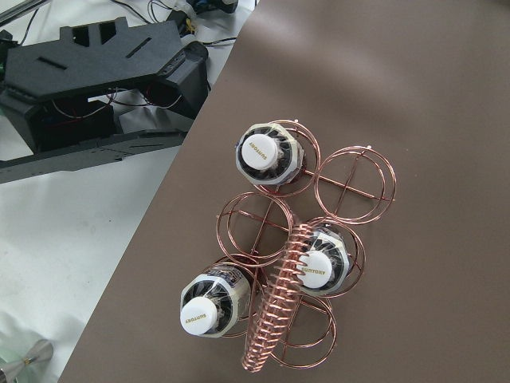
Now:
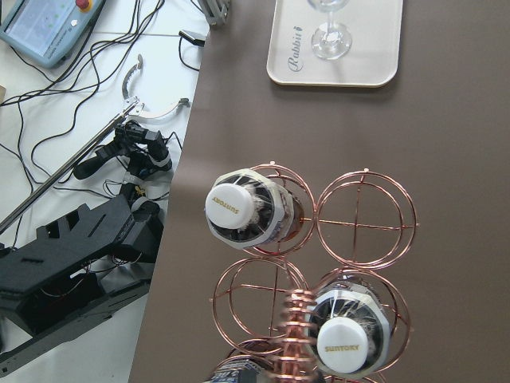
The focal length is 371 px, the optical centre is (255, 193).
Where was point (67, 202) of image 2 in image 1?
[95, 11]
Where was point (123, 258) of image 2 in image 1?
[152, 99]
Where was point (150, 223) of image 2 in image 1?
[200, 66]
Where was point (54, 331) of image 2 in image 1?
[63, 154]
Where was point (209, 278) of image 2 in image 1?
hidden
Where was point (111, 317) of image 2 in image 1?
[120, 161]
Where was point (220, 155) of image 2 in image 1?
[311, 11]
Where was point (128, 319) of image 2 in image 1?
[140, 169]
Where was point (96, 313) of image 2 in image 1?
[113, 150]
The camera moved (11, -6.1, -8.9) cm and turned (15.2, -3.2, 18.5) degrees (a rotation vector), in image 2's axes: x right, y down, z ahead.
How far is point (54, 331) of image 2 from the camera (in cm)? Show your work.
In image 1: (63, 154)
Lens distortion: small
With the camera's turn undone = (63, 154) rotated by (-15.2, 3.2, -18.5) degrees = (97, 311)
Disparity in x = 97 - 54 = 43 px
Pixels from centre = 97 - 255 = -158 px
Depth = (focal length · move right - pixels from centre · move ahead) / disparity = (371 · 11 - (-158) · (-8.9)) / 43 = (4081 - 1406.2) / 43 = 2674.8 / 43 = 62.2 cm
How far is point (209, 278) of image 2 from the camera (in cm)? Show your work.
In image 1: hidden, so can't triangulate
Estimated depth ≈ 61.9 cm
